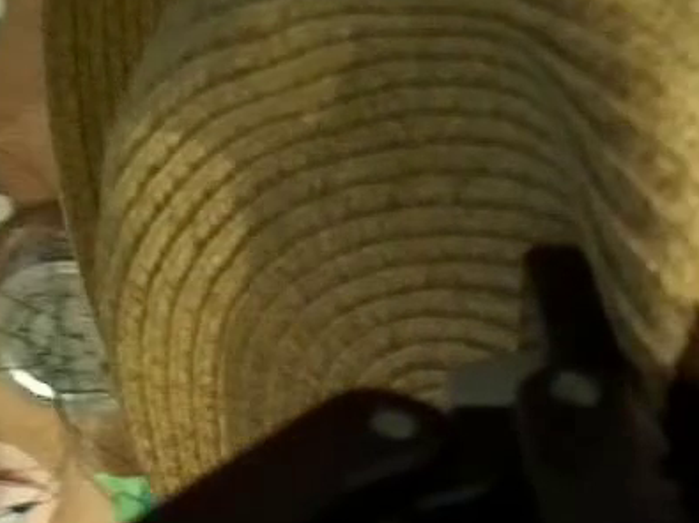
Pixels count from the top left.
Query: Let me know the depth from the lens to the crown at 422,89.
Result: The camera sees the crown at 422,89 at a depth of 0.17 meters.
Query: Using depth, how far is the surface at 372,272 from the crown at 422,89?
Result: Measured point to point, the surface at 372,272 and the crown at 422,89 are 0.03 meters apart.
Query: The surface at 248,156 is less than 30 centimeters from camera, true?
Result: yes
